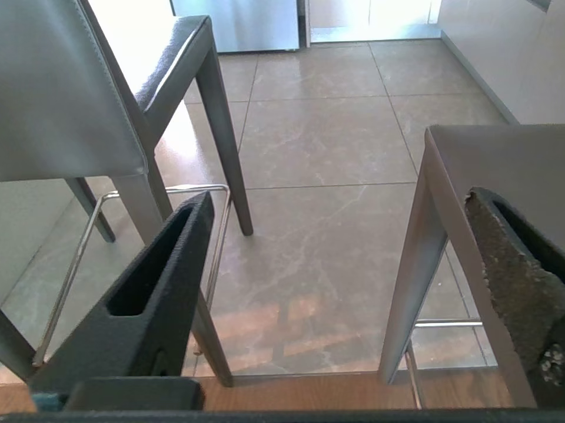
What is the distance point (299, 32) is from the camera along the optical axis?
76.41 inches

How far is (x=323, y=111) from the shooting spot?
150.3 centimetres

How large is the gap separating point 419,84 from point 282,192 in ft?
2.906

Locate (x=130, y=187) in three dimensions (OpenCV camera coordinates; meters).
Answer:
(-0.163, -0.026, 0.427)

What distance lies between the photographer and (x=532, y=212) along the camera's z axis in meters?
0.265

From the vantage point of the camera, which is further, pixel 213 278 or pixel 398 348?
pixel 213 278

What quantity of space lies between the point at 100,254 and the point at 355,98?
110.6cm

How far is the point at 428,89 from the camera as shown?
1572mm

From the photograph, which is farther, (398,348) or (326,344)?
(326,344)

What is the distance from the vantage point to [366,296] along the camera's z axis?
862 mm

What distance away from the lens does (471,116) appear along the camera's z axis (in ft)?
4.572

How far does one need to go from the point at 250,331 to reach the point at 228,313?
0.237ft

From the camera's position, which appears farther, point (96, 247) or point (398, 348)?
point (96, 247)

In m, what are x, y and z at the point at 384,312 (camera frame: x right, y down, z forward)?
(0.227, 0.224, 0.828)

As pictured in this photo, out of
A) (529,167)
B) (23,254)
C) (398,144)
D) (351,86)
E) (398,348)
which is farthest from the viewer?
(351,86)

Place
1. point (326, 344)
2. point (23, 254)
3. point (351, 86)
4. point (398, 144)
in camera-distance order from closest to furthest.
1. point (326, 344)
2. point (23, 254)
3. point (398, 144)
4. point (351, 86)

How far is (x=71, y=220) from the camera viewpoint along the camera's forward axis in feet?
3.788

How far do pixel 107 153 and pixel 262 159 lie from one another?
92.3 centimetres

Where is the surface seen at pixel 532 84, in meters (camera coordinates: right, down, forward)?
(0.751, -0.381, 1.084)

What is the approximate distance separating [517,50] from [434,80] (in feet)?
1.535

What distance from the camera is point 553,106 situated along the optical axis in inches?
39.04

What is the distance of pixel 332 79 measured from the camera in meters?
1.699

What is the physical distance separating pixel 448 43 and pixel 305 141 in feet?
3.404
